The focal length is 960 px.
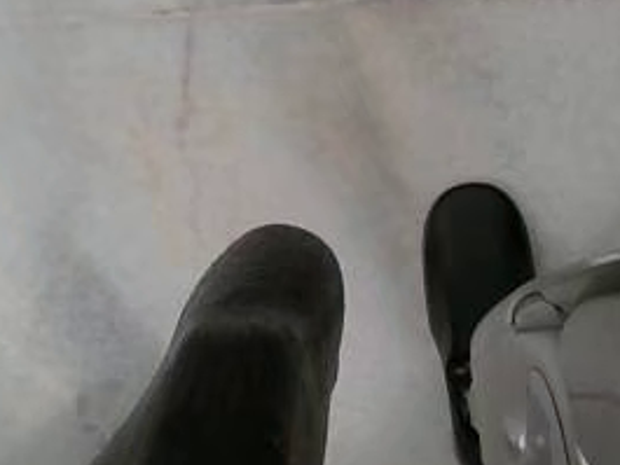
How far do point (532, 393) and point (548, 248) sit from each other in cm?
34.7

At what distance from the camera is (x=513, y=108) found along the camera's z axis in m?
0.604

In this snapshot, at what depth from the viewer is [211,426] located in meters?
0.065

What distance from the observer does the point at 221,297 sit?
0.084 meters

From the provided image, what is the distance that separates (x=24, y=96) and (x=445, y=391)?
34.2 cm

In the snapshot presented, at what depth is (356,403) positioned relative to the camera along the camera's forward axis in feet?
2.063

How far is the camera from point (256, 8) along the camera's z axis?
62.6cm

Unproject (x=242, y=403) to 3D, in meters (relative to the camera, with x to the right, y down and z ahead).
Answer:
(-0.005, 0.012, 0.067)

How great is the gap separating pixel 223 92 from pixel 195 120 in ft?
0.086

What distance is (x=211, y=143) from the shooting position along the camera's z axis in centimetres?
63.5

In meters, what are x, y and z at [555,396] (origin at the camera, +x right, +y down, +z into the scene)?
(0.066, 0.044, 0.250)

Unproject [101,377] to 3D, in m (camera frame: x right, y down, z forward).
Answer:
(-0.138, 0.097, 0.656)

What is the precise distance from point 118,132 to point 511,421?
1.362ft

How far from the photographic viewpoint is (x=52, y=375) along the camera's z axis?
662 millimetres

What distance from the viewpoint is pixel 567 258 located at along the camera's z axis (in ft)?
1.980

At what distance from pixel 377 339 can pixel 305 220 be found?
3.62 inches

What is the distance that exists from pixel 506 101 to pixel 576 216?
88mm

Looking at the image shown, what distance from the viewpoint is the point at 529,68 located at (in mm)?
601
